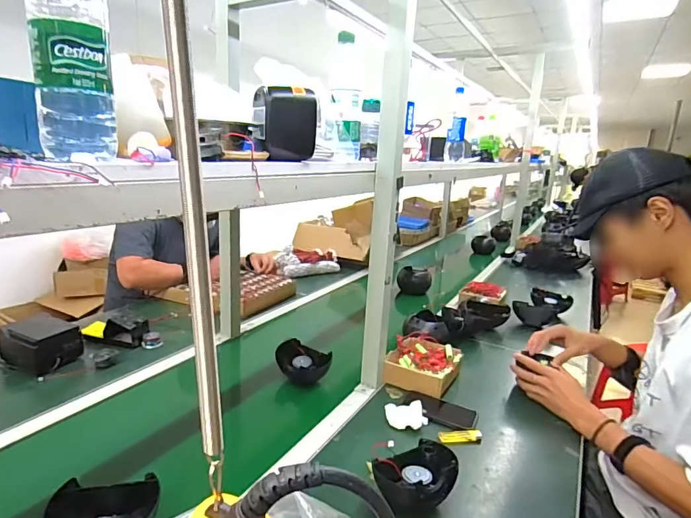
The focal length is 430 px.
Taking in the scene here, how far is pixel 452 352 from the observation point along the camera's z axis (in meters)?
1.023

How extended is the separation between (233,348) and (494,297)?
0.894 m

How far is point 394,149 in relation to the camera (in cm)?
84.2

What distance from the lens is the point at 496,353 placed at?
1294mm

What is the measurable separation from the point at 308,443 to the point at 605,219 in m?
0.713

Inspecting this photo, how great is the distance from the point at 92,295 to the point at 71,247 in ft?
0.878

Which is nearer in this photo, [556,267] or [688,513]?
[688,513]

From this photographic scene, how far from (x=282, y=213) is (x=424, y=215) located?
1096 mm

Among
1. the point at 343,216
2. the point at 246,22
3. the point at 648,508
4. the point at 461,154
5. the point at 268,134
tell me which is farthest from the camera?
the point at 343,216

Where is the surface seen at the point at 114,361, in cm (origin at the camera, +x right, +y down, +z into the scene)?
(-54.7, 24.2, 98.4)

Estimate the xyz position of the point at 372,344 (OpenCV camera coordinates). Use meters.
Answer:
(0.057, 0.188, 0.947)

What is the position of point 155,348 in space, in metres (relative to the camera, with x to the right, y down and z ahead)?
(-0.492, 0.233, 1.083)

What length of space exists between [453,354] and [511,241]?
1845 mm

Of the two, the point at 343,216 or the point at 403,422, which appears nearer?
the point at 403,422

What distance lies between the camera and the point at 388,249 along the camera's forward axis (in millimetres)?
891

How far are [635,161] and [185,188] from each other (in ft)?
3.041

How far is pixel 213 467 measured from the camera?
0.564 ft

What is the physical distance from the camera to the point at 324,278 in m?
1.852

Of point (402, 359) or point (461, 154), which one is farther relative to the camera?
point (461, 154)

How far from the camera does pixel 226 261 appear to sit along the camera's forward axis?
3.666 ft

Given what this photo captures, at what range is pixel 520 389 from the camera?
3.201ft

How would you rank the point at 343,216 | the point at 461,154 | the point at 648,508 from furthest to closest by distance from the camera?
the point at 343,216 → the point at 461,154 → the point at 648,508

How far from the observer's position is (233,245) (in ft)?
3.638
